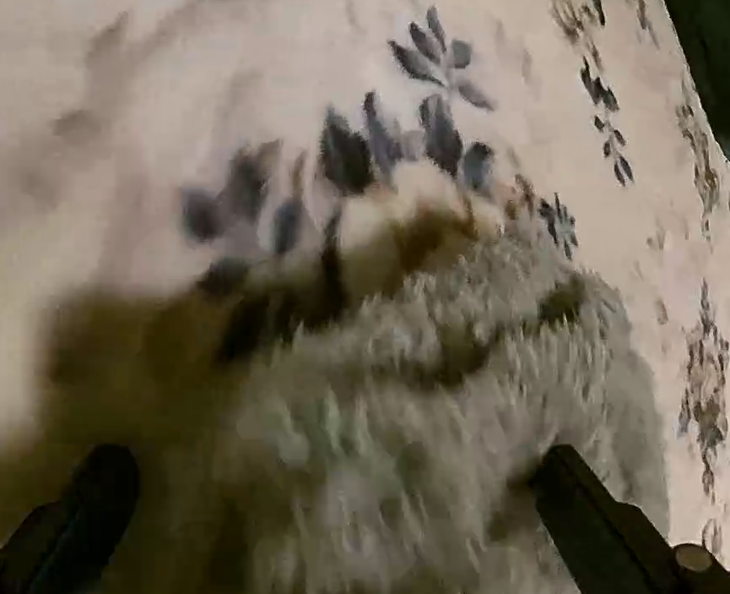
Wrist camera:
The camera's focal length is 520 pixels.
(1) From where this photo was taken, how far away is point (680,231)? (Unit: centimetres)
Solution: Maybe 38 centimetres.
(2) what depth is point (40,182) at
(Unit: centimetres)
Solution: The depth is 9 centimetres.
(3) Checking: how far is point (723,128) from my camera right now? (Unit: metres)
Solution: Somewhere near 0.72 metres.
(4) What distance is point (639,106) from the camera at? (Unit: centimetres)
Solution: Estimated at 35 centimetres.
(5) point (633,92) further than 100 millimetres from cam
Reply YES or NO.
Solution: YES
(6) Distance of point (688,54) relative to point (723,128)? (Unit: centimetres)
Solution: 15 centimetres or so.
